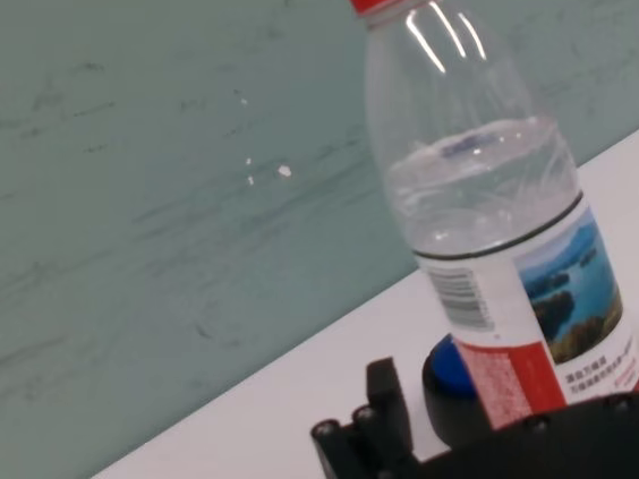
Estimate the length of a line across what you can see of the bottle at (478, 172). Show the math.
True size ≈ 6.2 cm
Opposite edges: (389, 204), (564, 142)
Size in pixels = √((564 − 389)² + (204 − 142)²) = 186 px
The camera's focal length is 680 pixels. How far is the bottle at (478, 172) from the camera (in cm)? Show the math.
Depth = focal length × true size / size in pixels = 680 × 6.2 / 186 = 22.7 cm
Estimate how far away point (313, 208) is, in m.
0.517
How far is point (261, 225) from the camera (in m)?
0.499
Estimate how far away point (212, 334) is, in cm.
49.0
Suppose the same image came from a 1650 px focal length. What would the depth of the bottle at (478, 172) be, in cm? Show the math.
Depth = focal length × true size / size in pixels = 1650 × 6.2 / 186 = 55.0 cm
